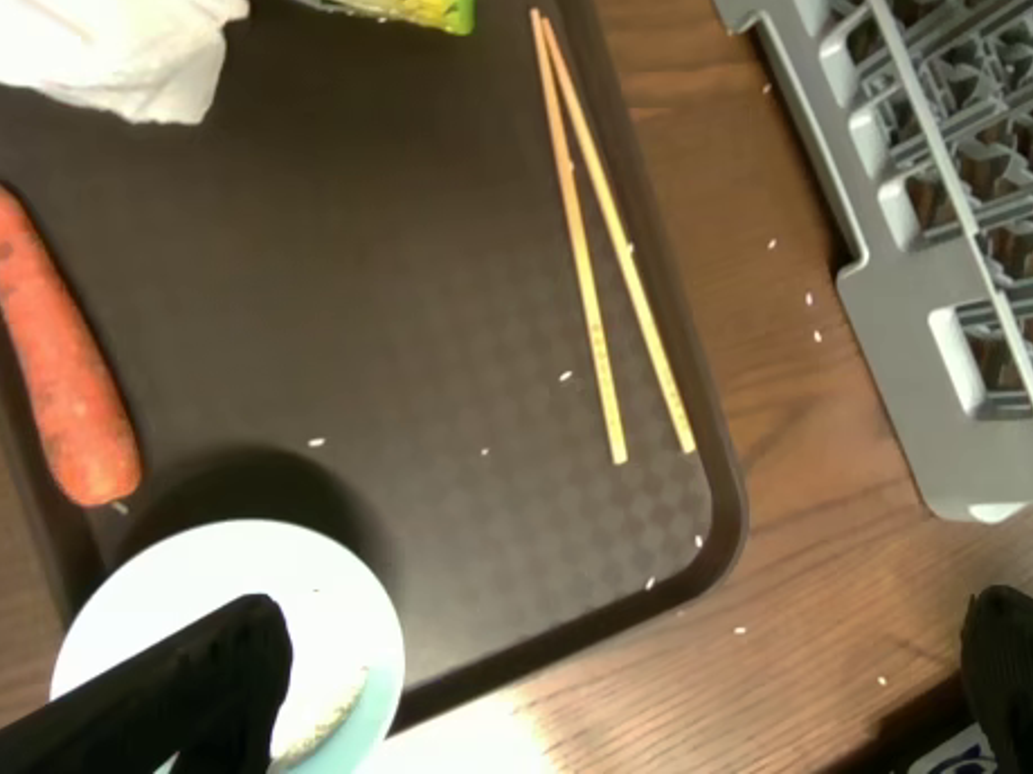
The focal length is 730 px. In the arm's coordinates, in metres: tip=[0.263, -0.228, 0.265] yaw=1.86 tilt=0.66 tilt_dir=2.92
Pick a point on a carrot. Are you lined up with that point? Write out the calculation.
Carrot: pixel (88, 437)
Spot straight below the gripper: (423, 495)
Offset right in the picture ≈ -0.131 m
Offset up in the picture ≈ 0.024 m
Picture right, in the arm's axes = (cos(yaw), sin(yaw)) = (cos(1.86), sin(1.86)) = (-0.285, 0.958)
Picture up, in the arm's axes = (-sin(yaw), cos(yaw)) = (-0.958, -0.285)
Move = offset right × picture right + offset up × picture up = -0.131 × (-0.285, 0.958) + 0.024 × (-0.958, -0.285) = (0.014, -0.132) m
Goal = tip + move = (0.263, -0.228) + (0.014, -0.132) = (0.277, -0.360) m
Distance to move = √(0.014² + (-0.132)²) = 0.133 m
Lined up (within 0.02 m)? 0.133 ≥ 0.02, so no
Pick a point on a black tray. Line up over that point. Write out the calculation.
Black tray: pixel (309, 246)
Spot straight below the gripper: (423, 495)
Offset right in the picture ≈ -0.056 m
Offset up in the picture ≈ 0.115 m
Picture right, in the arm's axes = (cos(yaw), sin(yaw)) = (cos(1.86), sin(1.86)) = (-0.285, 0.958)
Picture up, in the arm's axes = (-sin(yaw), cos(yaw)) = (-0.958, -0.285)
Move = offset right × picture right + offset up × picture up = -0.056 × (-0.285, 0.958) + 0.115 × (-0.958, -0.285) = (-0.094, -0.086) m
Goal = tip + move = (0.263, -0.228) + (-0.094, -0.086) = (0.169, -0.314) m
Distance to move = √((-0.094)² + (-0.086)²) = 0.127 m
Lined up to begin with (within 0.02 m)? 0.127 ≥ 0.02, so no
